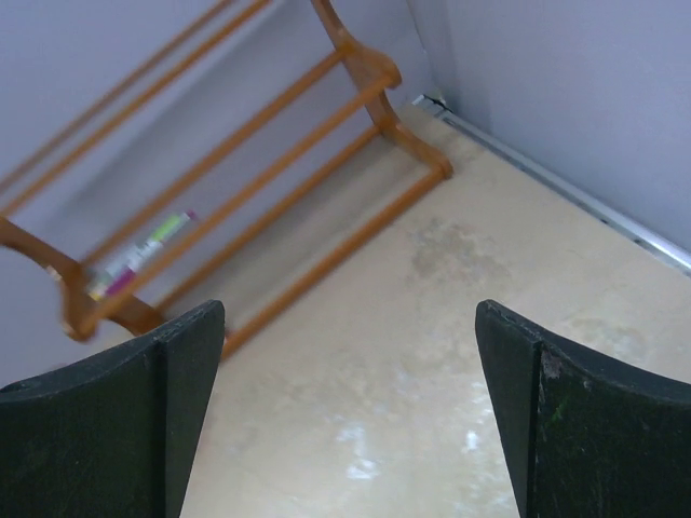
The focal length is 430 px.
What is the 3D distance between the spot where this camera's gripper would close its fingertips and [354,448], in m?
0.335

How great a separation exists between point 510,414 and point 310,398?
0.399 meters

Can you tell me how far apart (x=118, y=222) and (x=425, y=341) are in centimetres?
46.0

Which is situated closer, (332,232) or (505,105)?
(505,105)

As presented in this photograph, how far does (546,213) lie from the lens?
485 mm

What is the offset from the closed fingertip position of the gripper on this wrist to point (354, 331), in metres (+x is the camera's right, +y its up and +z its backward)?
(0.004, -0.065, -0.364)

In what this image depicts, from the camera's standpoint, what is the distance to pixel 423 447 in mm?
407

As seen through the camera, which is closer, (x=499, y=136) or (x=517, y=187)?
(x=517, y=187)

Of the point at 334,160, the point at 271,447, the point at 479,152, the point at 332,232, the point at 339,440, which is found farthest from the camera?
the point at 334,160

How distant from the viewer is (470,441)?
0.392 meters

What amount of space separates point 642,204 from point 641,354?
164 mm

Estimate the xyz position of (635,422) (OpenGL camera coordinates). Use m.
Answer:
(0.045, -0.025, -0.066)

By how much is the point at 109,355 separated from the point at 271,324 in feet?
1.604

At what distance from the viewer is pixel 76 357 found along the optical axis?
0.740m

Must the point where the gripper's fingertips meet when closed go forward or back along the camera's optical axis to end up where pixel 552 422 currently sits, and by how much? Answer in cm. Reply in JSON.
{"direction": "back", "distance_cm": 5.6}

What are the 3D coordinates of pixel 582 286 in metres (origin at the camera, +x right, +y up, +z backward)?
(0.231, -0.022, -0.423)

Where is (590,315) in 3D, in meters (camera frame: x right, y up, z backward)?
(0.229, -0.049, -0.405)

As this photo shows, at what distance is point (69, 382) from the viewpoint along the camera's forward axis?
0.078 m

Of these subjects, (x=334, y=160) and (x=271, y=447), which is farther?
(x=334, y=160)

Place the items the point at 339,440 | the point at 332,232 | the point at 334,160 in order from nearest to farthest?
the point at 339,440
the point at 332,232
the point at 334,160

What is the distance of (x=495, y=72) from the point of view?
52.5cm

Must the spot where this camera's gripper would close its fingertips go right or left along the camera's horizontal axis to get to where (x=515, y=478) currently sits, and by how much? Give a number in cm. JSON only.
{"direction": "right", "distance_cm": 4.6}

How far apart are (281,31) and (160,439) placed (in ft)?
1.893

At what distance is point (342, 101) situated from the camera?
637mm

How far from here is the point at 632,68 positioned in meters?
0.344

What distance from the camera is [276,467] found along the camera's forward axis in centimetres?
46.1

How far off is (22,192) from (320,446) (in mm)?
478
